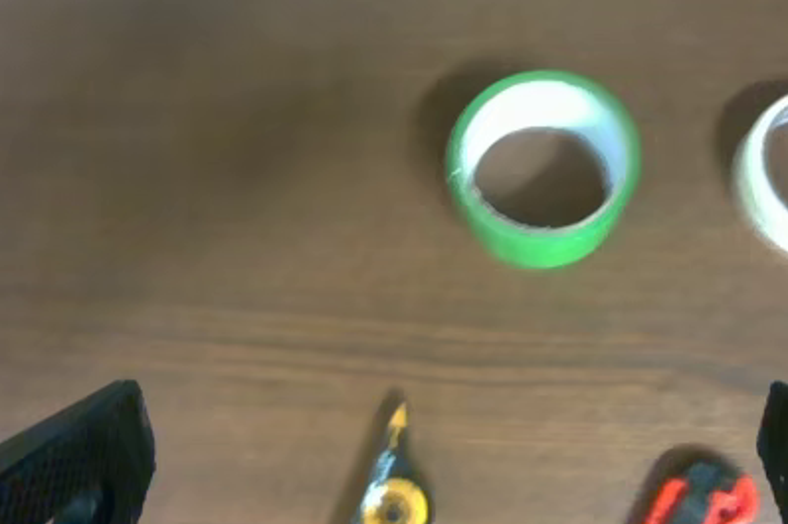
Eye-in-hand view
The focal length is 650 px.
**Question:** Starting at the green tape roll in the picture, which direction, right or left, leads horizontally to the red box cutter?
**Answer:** Right.

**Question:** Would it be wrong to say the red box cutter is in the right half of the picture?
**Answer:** No.

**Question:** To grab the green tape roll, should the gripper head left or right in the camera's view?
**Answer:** Right.

